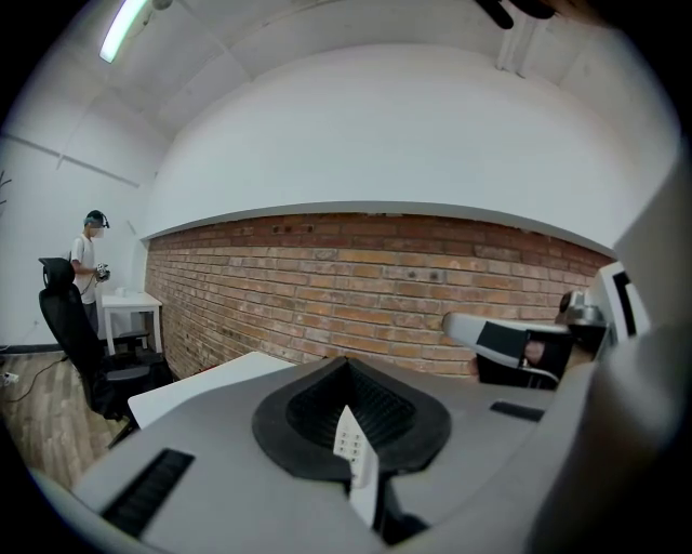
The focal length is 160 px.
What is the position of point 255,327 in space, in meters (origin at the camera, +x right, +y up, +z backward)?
(-0.464, -0.260, -0.758)

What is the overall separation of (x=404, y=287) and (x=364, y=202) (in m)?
0.345

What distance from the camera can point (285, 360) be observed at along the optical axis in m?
0.702

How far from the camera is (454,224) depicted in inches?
22.46

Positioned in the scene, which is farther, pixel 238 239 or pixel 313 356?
pixel 238 239

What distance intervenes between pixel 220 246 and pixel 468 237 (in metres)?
1.330

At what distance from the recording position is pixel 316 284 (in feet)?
2.274

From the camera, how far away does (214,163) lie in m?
0.791

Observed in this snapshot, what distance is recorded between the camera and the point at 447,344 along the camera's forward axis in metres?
0.547

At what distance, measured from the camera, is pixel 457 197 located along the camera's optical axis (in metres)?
0.446

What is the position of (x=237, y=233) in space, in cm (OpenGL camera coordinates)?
(-64.1, 25.7, -84.3)

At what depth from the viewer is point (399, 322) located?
0.599 metres

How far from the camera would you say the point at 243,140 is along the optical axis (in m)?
0.734

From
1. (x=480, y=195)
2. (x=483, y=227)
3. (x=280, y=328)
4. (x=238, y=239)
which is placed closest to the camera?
(x=480, y=195)

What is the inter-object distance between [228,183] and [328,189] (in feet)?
2.082

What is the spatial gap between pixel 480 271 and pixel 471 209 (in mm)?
246
